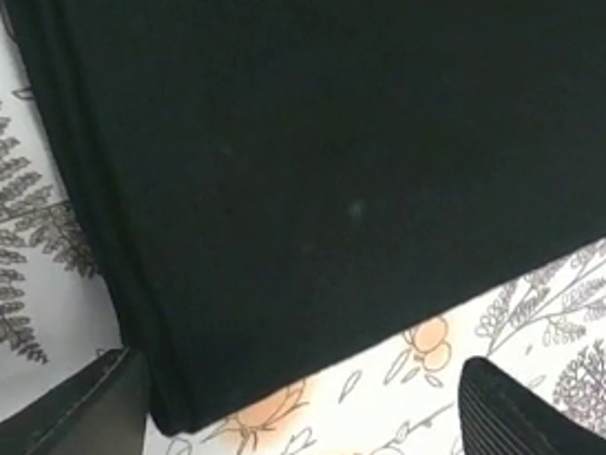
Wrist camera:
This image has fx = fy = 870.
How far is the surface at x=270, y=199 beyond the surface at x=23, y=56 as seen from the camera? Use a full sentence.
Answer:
Along the optical axis, the surface at x=270, y=199 is offset behind the surface at x=23, y=56 by 2.6 cm.
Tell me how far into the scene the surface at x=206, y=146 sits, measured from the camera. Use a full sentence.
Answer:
The surface at x=206, y=146 lies at roughly 15.8 cm from the camera.
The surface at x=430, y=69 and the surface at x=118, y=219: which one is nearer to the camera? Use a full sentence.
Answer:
Comparing the surface at x=430, y=69 with the surface at x=118, y=219, the nearer to the camera is the surface at x=118, y=219.
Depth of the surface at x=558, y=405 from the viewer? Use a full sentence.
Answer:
Looking through the camera, the surface at x=558, y=405 is about 24.5 cm away.
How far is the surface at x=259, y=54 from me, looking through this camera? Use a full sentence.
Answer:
The surface at x=259, y=54 appears at a camera distance of 15.8 cm.
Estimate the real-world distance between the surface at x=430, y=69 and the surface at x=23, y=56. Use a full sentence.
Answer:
Taking depth into account, the surface at x=430, y=69 and the surface at x=23, y=56 are 8.2 cm apart.
